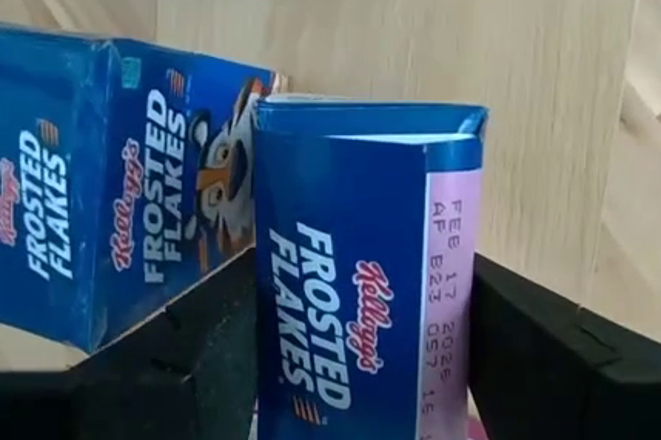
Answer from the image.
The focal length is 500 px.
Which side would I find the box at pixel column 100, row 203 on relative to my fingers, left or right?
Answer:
left
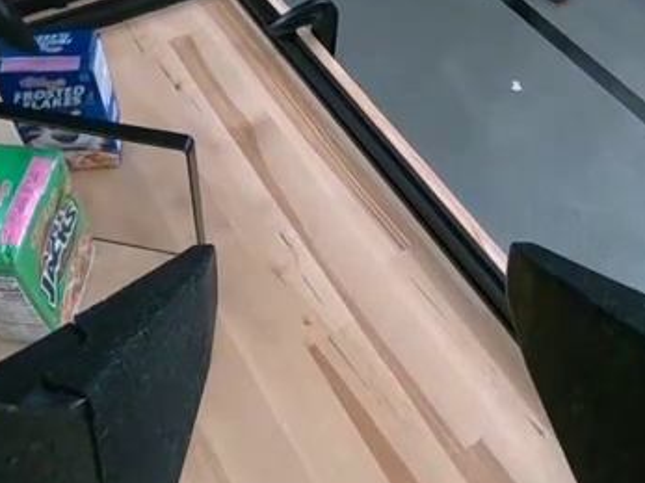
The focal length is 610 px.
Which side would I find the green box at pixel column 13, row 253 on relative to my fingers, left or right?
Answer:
left
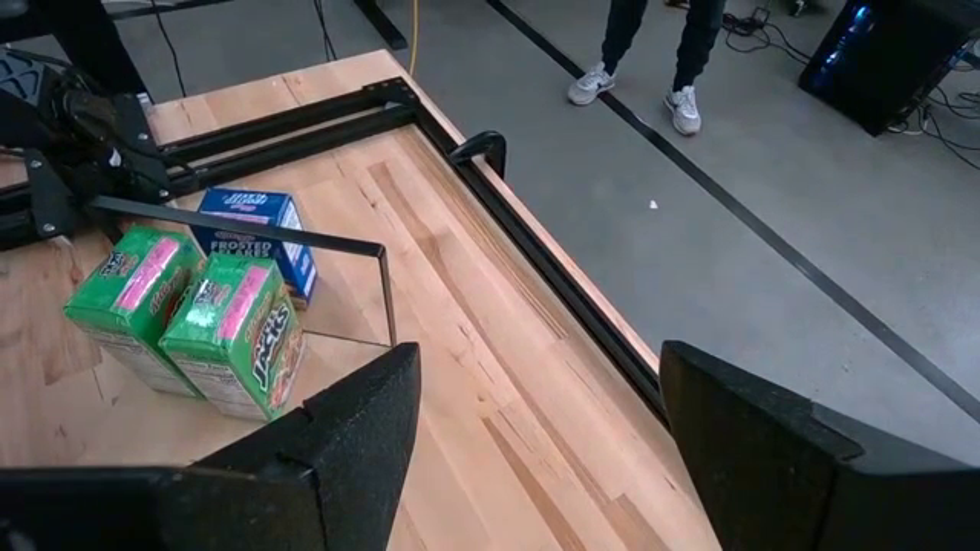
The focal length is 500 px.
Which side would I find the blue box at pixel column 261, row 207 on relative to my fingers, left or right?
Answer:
left
